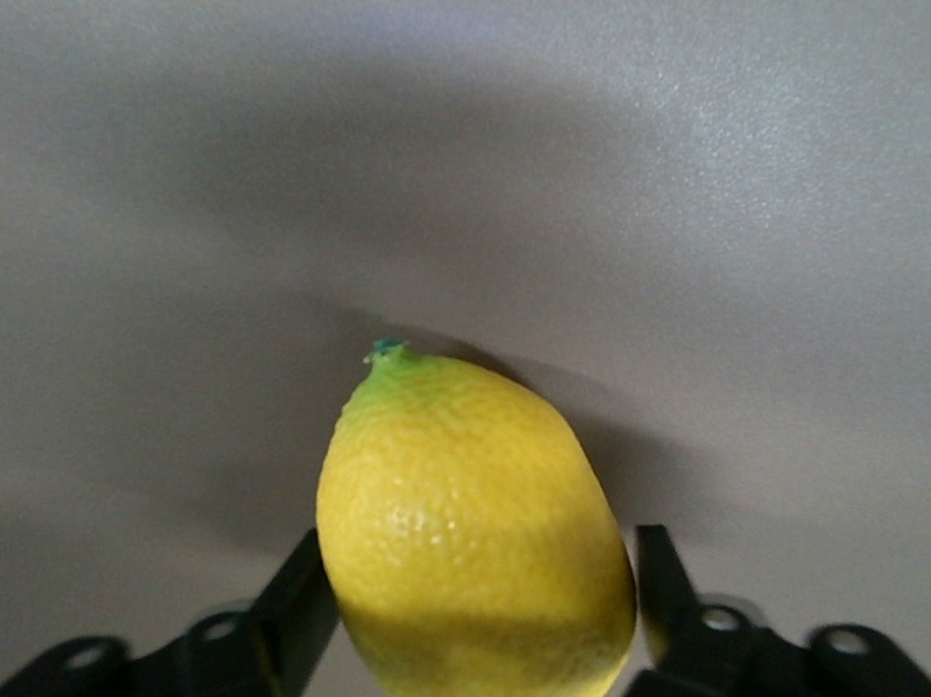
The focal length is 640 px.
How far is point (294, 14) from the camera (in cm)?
14.1
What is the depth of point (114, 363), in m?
0.164
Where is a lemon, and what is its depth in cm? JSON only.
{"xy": [470, 541], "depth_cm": 11.5}
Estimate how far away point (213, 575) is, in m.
0.181
